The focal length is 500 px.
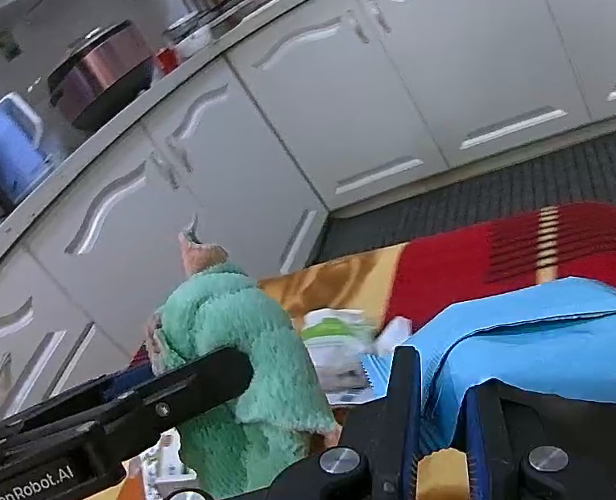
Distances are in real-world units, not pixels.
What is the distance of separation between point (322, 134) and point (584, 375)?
1.495 m

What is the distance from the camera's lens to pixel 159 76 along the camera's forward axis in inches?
55.76

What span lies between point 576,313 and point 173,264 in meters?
1.084

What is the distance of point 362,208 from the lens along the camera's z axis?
5.578 feet

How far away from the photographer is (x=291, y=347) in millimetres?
187

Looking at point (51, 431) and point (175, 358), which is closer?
point (51, 431)

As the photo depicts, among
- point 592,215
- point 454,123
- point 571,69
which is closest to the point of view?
point 592,215

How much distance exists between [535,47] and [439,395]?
51.06 inches

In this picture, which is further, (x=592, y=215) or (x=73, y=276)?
(x=73, y=276)

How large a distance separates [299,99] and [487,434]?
1484 mm

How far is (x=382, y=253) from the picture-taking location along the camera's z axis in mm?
463

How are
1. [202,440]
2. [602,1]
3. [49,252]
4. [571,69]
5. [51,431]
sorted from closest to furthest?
[51,431] < [202,440] < [49,252] < [602,1] < [571,69]

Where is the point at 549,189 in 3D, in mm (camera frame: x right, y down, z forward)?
(637, -162, 1204)

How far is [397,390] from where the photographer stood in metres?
0.100

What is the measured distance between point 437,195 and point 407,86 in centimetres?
36.7

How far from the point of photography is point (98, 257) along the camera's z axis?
3.190 ft

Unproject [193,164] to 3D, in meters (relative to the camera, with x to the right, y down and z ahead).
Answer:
(-0.304, -0.216, 1.263)

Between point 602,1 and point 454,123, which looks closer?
point 602,1

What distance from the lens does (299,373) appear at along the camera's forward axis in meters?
0.183

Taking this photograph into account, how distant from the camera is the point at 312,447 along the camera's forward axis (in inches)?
6.99

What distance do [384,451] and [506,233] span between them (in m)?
0.329

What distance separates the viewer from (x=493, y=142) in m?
1.363

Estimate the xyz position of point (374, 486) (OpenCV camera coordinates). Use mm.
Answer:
(9, 39, 76)
